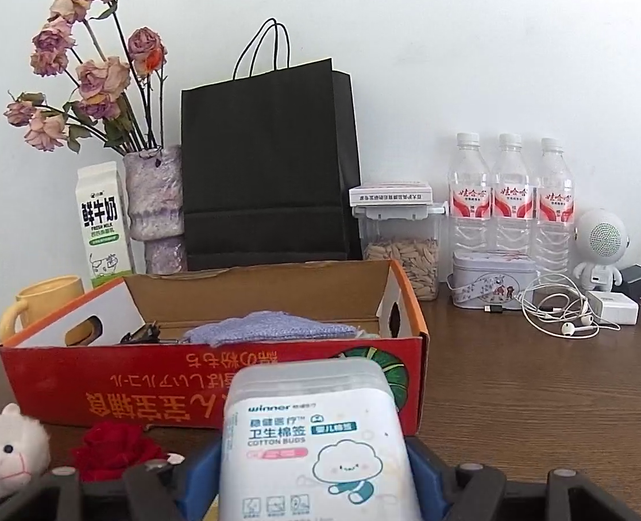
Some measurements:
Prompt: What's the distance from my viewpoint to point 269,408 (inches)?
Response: About 4.6 inches.

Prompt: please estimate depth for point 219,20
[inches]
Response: About 26.3 inches.

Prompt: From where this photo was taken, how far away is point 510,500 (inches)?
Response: About 3.0 inches.

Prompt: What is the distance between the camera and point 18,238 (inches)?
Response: About 37.2 inches.

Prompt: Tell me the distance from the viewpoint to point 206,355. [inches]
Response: About 9.9 inches.

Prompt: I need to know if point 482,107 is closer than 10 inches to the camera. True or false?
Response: False.

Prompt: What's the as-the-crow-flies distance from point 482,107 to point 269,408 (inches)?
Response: About 23.4 inches.

